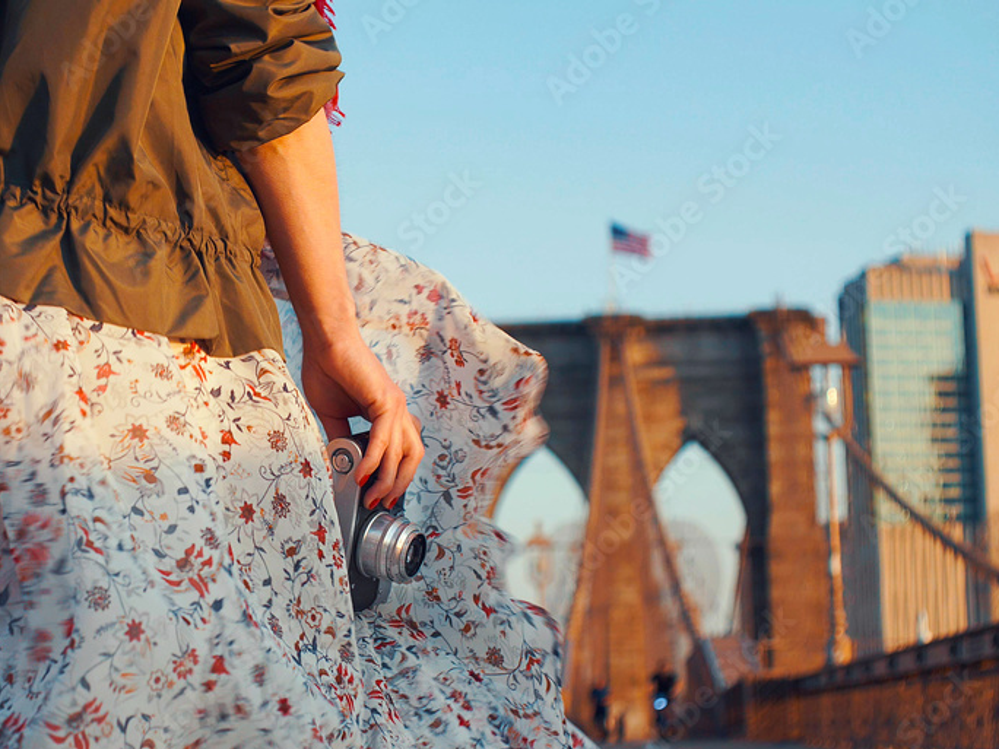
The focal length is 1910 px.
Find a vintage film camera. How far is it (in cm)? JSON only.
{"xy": [371, 530], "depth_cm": 152.6}
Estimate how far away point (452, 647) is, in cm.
162.5
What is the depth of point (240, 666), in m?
1.292
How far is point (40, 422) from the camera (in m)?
1.281
